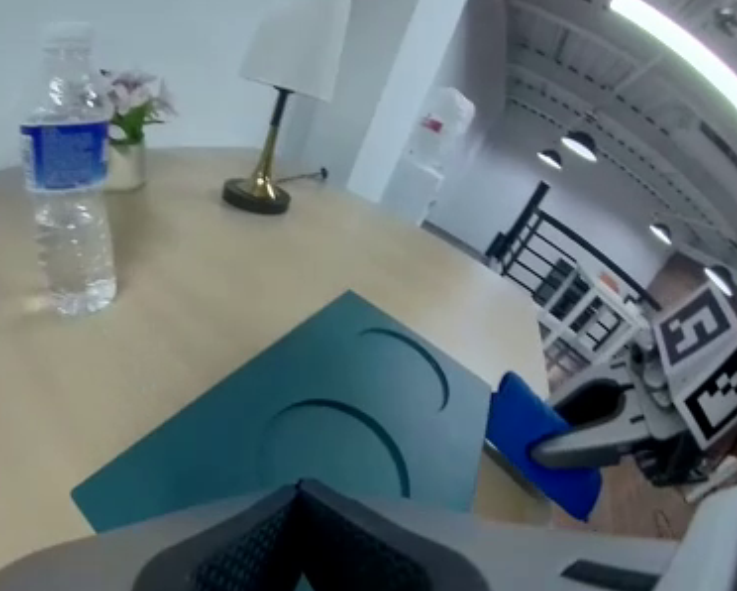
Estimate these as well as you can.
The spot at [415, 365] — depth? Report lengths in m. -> Approximately 0.224 metres.
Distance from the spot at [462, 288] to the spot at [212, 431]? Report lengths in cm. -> It comes to 56.9 centimetres.
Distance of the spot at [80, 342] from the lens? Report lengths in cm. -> The depth is 16.6 centimetres.
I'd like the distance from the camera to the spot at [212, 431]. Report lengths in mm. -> Depth: 113 millimetres.
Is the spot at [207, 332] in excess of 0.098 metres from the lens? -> yes
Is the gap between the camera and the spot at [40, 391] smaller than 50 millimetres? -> no
